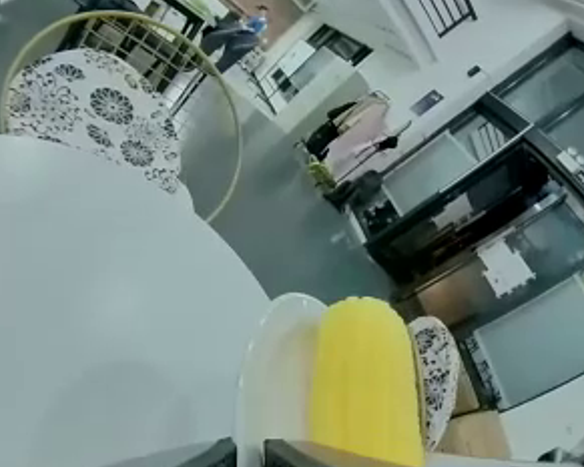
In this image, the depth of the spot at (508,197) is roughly 3.453 m.
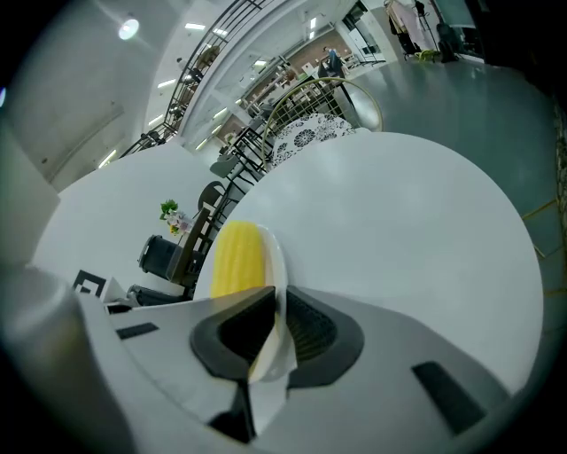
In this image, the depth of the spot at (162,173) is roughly 2.116 m.
